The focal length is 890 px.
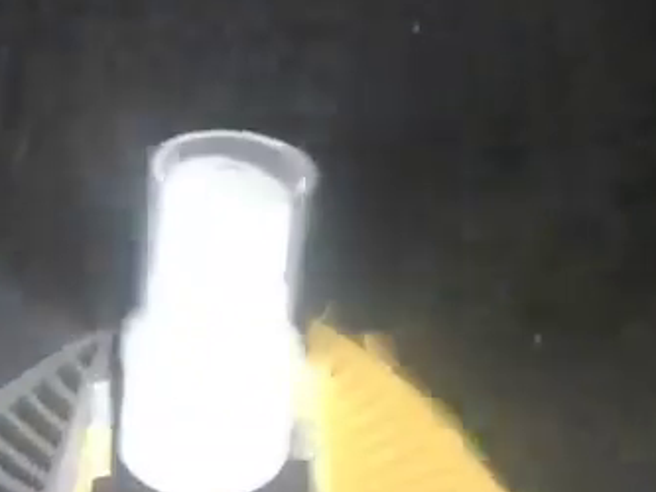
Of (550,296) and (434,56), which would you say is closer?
(434,56)

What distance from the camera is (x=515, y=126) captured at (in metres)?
0.117

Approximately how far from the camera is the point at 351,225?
4.80 inches

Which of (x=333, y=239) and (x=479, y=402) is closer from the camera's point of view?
(x=333, y=239)

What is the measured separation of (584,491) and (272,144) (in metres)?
0.098

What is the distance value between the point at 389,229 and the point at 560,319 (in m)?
0.035

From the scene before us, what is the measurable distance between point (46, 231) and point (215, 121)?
0.089 feet

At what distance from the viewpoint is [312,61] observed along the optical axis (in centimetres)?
10.5

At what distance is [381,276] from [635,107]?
1.55 inches

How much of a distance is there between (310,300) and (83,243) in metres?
0.033

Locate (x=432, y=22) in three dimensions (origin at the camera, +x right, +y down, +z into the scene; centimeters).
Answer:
(1.2, -2.6, 10.5)

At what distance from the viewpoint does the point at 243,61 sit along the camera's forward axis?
0.338ft

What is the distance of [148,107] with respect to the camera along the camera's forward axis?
4.11 inches

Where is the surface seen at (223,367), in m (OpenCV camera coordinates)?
(-0.014, 0.016, 0.118)

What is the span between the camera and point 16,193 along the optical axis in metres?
0.109

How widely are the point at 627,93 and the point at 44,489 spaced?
0.279 ft

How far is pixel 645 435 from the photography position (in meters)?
0.162

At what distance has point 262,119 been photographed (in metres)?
0.108

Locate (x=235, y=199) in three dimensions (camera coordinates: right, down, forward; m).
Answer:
(-0.011, -0.006, 0.109)

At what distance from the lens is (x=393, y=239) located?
0.410 ft
